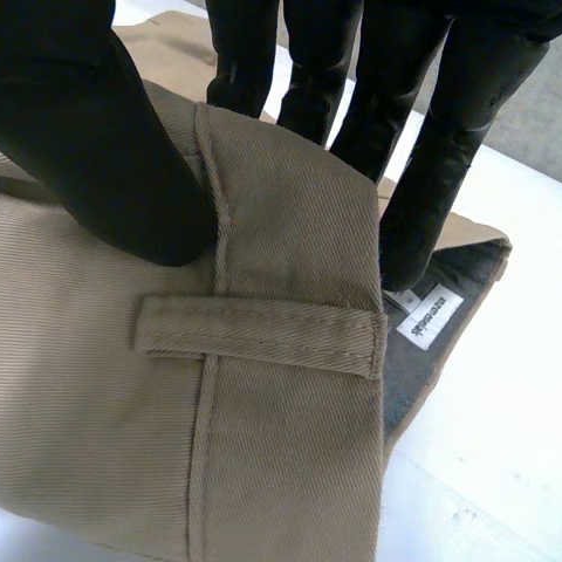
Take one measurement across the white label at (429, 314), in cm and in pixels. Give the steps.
True size: about 1.6 cm
Edge pixels: (418, 306), (444, 325)
Size in the image = sqrt((444 - 418)^2 + (325 - 306)^2) = 32 px
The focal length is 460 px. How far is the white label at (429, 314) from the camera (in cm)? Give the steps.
Depth = focal length * true size / size in the image = 460 * 1.6 / 32 = 23.0 cm
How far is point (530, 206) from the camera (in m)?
0.458
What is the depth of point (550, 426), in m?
0.209
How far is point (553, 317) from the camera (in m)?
0.282
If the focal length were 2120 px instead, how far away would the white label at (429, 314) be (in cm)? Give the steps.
Depth = focal length * true size / size in the image = 2120 * 1.6 / 32 = 106.0 cm
